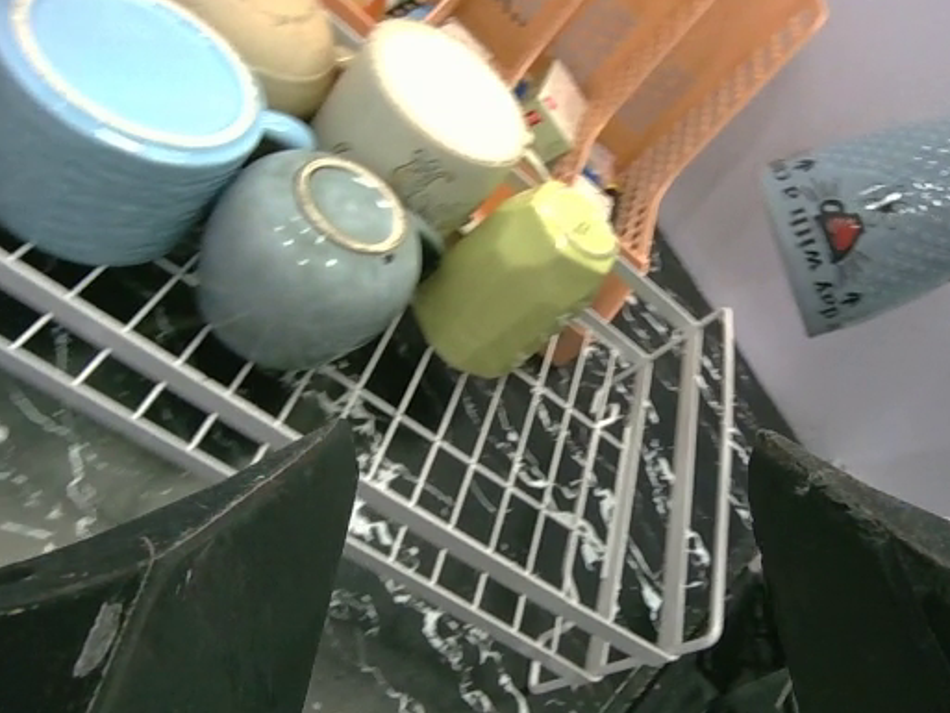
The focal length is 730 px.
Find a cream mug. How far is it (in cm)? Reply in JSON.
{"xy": [415, 110], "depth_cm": 35.5}
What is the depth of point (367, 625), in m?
0.375
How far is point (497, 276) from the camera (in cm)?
39.6
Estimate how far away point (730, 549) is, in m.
0.621
